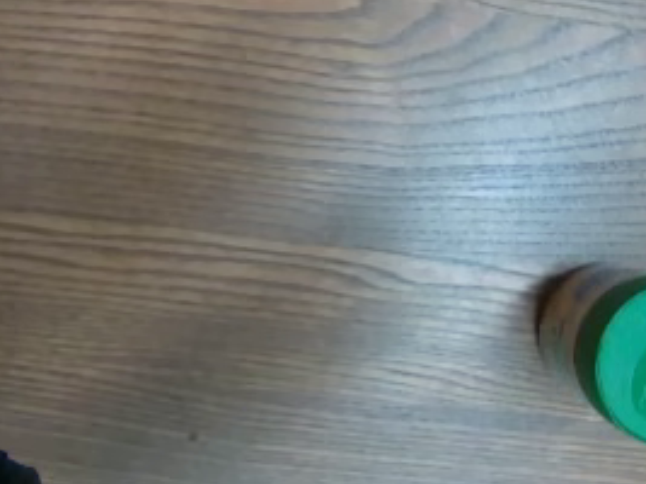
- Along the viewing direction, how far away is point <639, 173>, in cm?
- 37.0 cm
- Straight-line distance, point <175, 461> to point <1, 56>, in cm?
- 20.3 cm
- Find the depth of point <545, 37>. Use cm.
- 36.7 cm
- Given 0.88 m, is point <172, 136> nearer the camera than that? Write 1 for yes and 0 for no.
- 1
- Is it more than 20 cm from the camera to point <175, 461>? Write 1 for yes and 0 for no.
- 1
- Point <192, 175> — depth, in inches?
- 14.7 in
